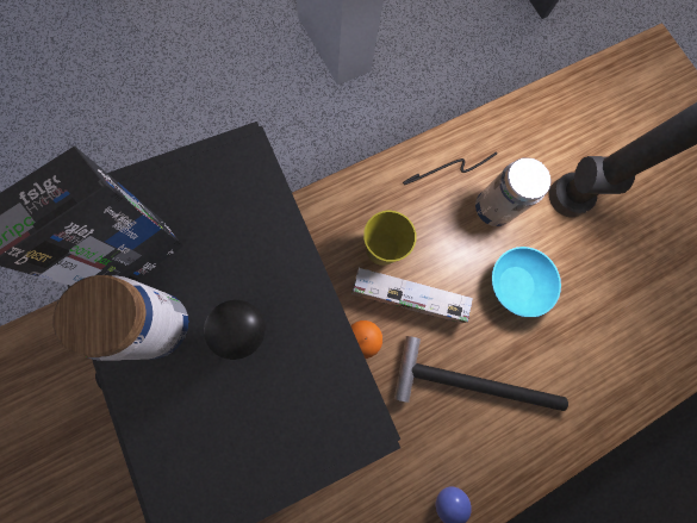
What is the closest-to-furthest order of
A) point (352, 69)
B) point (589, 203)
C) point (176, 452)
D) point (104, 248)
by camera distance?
point (104, 248)
point (176, 452)
point (589, 203)
point (352, 69)

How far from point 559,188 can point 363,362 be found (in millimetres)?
595

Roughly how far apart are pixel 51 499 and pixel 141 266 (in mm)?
517

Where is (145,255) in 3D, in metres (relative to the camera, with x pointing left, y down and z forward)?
(0.194, -0.006, 0.406)

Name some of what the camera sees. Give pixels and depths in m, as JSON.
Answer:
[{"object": "box", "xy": [73, 225], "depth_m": 0.297}, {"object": "ball", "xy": [453, 506], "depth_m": 0.651}, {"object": "bowl", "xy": [526, 281], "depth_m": 0.790}, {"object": "cup", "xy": [389, 237], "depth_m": 0.792}]

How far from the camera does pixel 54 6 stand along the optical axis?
1.892 m

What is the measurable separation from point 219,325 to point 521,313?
56.0 centimetres

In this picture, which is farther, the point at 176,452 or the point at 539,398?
the point at 539,398

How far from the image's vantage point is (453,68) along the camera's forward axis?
1.961 metres

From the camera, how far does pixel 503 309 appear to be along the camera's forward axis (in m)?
0.780

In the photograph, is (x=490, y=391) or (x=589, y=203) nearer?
(x=490, y=391)

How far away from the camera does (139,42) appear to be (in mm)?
1882

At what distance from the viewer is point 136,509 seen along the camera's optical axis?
2.204 feet

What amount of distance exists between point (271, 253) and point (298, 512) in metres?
0.481

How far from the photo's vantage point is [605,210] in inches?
33.01

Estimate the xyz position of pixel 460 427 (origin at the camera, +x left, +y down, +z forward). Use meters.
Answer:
(-0.198, 0.292, 0.729)

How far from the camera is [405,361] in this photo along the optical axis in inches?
28.50

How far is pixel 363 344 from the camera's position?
69.1 cm
